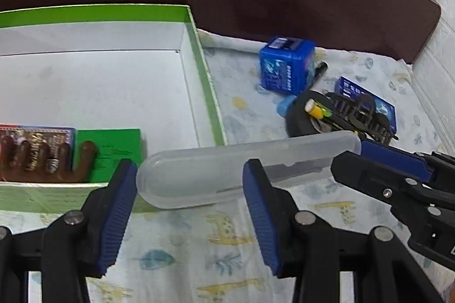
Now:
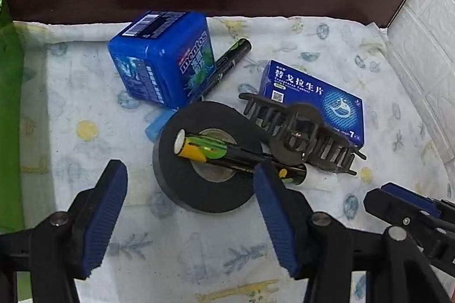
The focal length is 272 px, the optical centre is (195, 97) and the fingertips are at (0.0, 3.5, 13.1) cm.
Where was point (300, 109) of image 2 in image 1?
[363, 100]
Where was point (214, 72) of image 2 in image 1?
[314, 77]
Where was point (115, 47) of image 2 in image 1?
[265, 53]
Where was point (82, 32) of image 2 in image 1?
[230, 42]
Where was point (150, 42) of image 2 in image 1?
[291, 52]
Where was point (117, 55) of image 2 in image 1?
[266, 58]
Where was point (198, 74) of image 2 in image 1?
[309, 76]
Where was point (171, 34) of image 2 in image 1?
[302, 49]
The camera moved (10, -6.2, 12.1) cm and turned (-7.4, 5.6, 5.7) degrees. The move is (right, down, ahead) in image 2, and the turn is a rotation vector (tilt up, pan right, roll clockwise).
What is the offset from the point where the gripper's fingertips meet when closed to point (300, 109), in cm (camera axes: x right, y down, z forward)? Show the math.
Same point in image 1: (363, 100)
Lens distortion: too large to triangulate
Estimated depth ≈ 16.8 cm
Right of the camera ≈ 6.9 cm
Down from the camera ≈ 0.8 cm
From the fingertips = (right, down, depth) − fingertips = (6.9, 0.8, 16.8) − (0.0, 3.5, 13.1) = (6.9, -2.7, 3.7) cm
Between the fingers? no
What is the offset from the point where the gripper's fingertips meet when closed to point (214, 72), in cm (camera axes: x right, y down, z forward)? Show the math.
Same point in image 1: (314, 77)
Lens distortion: too large to triangulate
Estimated depth ≈ 21.3 cm
Right of the camera = (x − centre x) × depth ÷ focal length = (214 − 195) × 21.3 ÷ 272 = 1.5 cm
Down from the camera = (y − centre y) × depth ÷ focal length = (72 − 97) × 21.3 ÷ 272 = -2.0 cm
From the fingertips = (right, down, depth) − fingertips = (1.5, -2.0, 21.3) − (0.0, 3.5, 13.1) = (1.5, -5.5, 8.2) cm
Between the fingers? no
